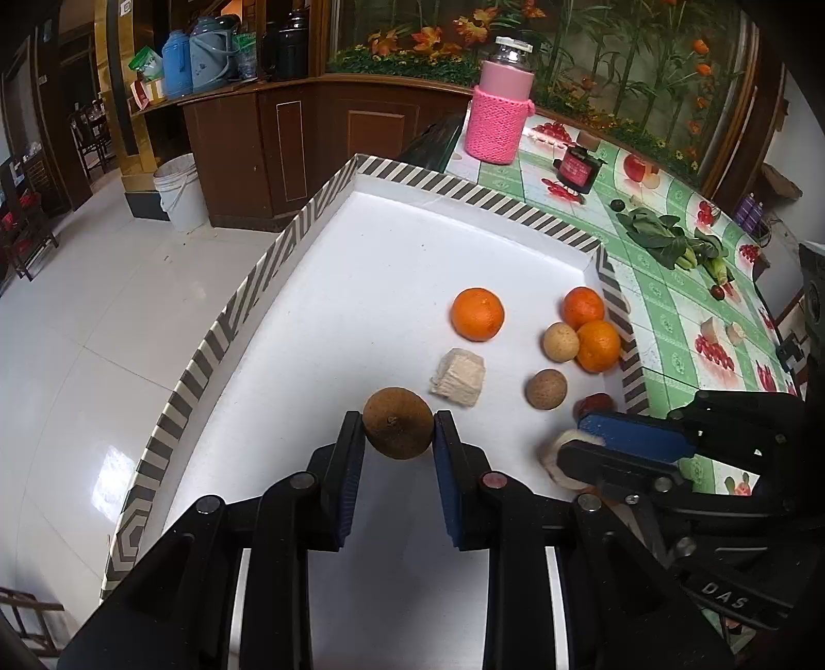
**Question:** Consider two claims. First: the pale chunk is farther from the lens than the pink knit-sleeved bottle @ (498,123). Second: the pink knit-sleeved bottle @ (498,123) is farther from the lens than the pale chunk. Which one is correct, the second claim or the first claim?
**Answer:** The second claim.

**Question:** To move the dark jar farther from the frame's centre, would a right or left pan of the camera help?
**Answer:** Left.

